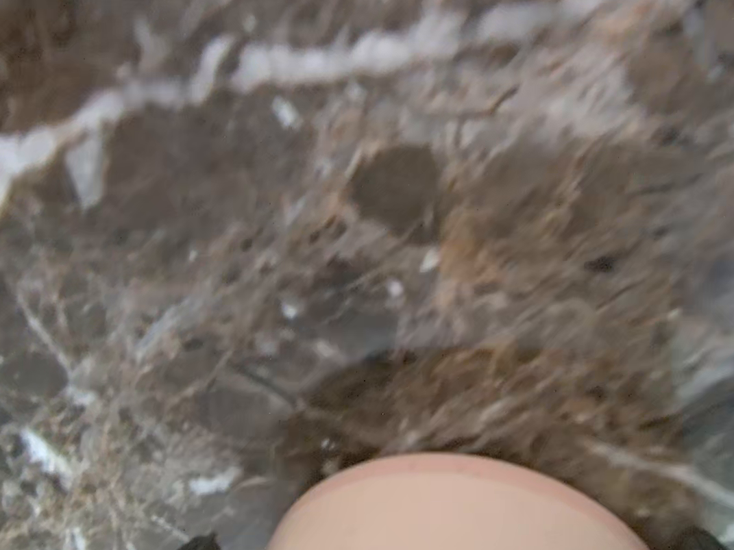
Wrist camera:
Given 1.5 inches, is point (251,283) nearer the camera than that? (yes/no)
no

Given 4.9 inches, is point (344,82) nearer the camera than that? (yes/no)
yes

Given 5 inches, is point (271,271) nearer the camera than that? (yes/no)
yes

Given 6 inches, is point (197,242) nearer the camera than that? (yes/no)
yes

